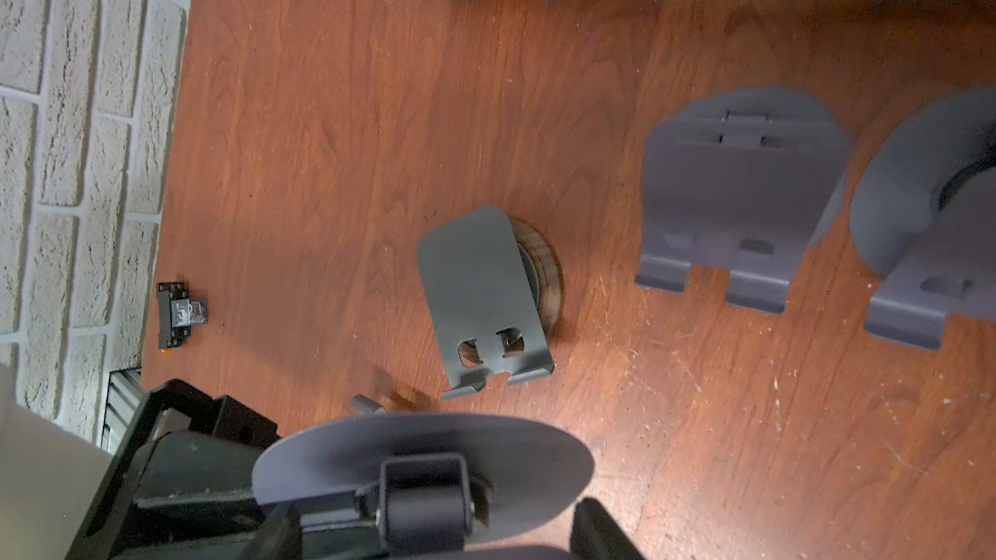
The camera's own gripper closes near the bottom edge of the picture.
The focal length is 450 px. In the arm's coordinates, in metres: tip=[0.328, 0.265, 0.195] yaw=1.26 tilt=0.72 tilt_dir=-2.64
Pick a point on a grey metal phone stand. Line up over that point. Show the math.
Grey metal phone stand: pixel (746, 161)
Going straight down, the gripper lands at: (442, 528)
Error right in the image ≈ 0.057 m
Error up in the image ≈ 0.088 m
Image right, in the arm's axes = (cos(yaw), sin(yaw)) = (cos(1.26), sin(1.26)) = (0.306, 0.952)
Image up, in the arm's axes = (-sin(yaw), cos(yaw)) = (-0.952, 0.306)
Move = error right × image right + error up × image up = 0.057 × (0.306, 0.952) + 0.088 × (-0.952, 0.306) = (-0.066, 0.081) m
Target = tip + move = (0.328, 0.265) + (-0.066, 0.081) = (0.262, 0.346) m
Length of the move = √((-0.066)² + 0.081²) = 0.104 m
Lined up before the move (within 0.02 m)? 0.104 ≥ 0.02, so no
